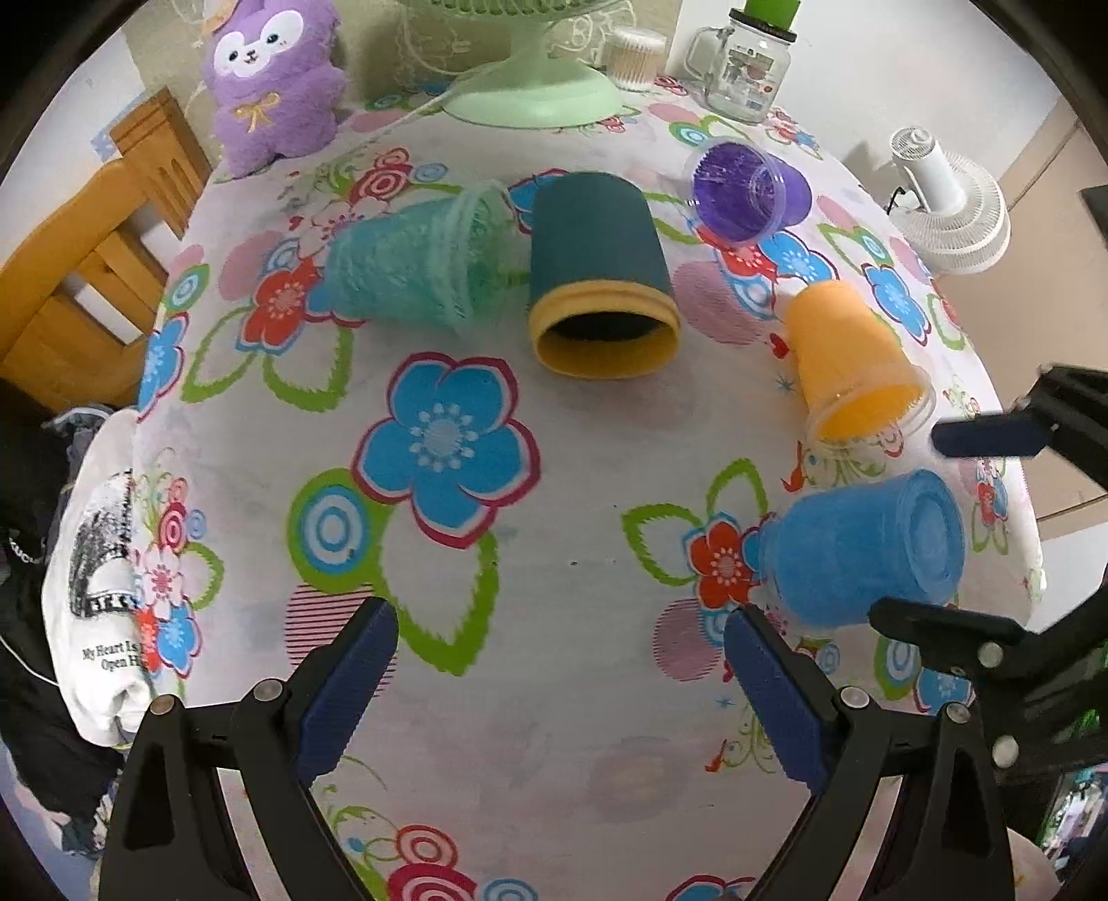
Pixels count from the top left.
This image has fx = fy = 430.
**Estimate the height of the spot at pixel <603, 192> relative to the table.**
Its height is 51 millimetres.

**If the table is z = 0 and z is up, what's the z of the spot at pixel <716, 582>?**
Its height is 0 millimetres.

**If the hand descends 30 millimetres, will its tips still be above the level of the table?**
Yes.

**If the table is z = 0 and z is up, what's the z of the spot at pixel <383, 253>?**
It's 55 millimetres up.

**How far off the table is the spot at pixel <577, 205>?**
It's 51 millimetres up.

